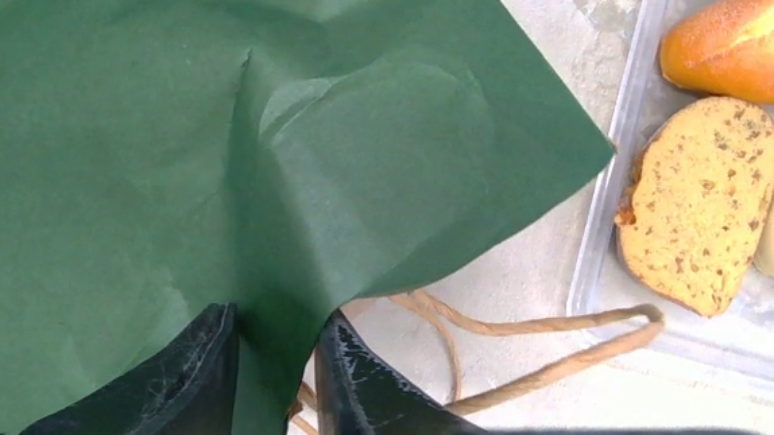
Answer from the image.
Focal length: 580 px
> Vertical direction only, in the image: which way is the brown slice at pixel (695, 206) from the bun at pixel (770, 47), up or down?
down
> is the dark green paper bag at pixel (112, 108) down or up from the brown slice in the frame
up
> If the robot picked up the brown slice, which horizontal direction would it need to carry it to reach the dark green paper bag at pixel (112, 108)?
left
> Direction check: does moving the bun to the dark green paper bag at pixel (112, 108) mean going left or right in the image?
left
